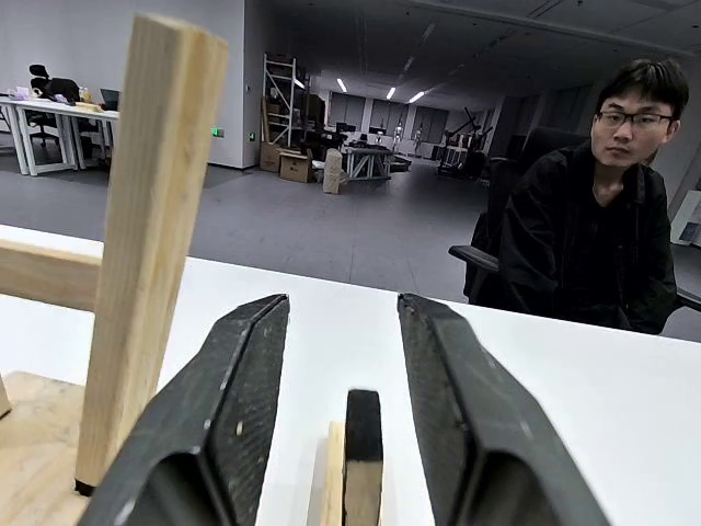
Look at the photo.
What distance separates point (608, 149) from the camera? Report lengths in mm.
917

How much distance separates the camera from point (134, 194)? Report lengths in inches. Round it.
5

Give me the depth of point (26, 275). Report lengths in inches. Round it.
6

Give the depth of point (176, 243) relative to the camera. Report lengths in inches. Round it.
6

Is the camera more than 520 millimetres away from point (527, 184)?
Yes

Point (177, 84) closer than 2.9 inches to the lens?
No

